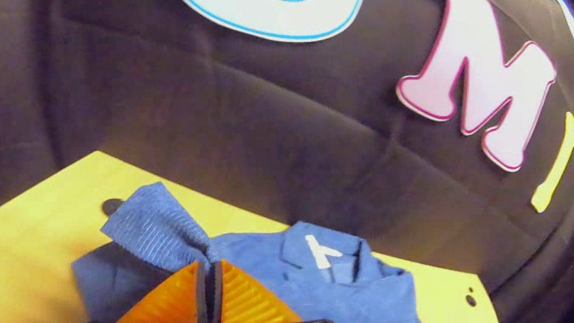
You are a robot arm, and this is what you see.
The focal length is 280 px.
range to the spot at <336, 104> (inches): 18.5
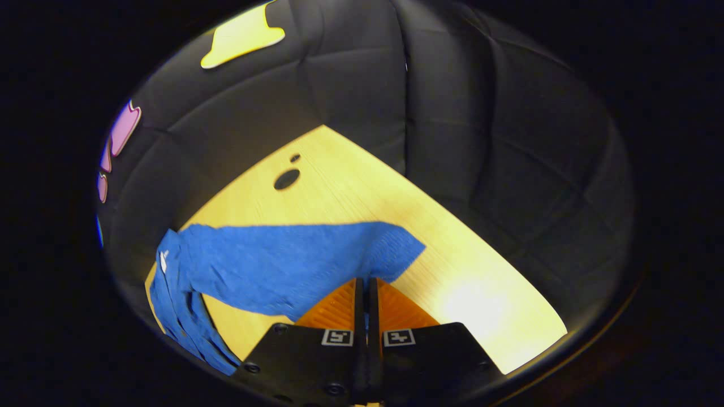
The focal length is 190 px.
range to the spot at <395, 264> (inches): 6.6
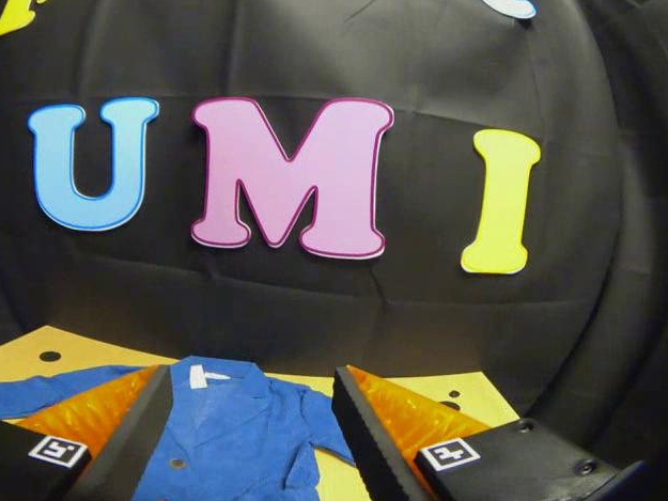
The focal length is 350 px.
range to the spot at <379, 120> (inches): 21.7
